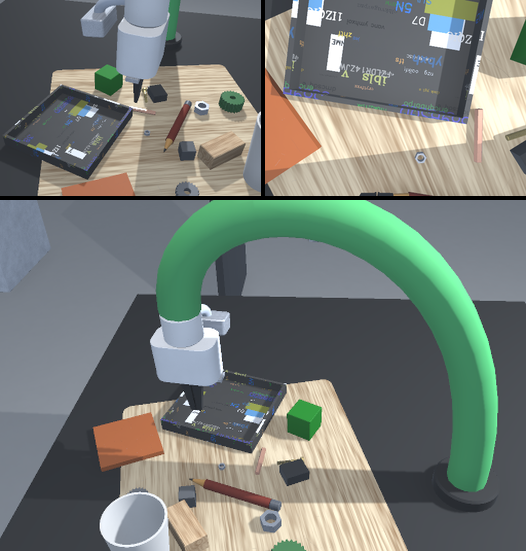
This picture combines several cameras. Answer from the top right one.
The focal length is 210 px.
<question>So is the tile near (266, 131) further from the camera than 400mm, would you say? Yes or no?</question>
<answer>No.</answer>
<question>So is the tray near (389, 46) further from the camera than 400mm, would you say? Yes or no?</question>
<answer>No.</answer>
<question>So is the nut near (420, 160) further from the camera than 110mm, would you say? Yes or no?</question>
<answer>Yes.</answer>
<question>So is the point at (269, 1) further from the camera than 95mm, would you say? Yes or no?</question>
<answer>Yes.</answer>
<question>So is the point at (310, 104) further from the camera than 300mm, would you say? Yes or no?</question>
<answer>No.</answer>
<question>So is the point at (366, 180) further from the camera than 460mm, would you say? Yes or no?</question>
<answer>No.</answer>
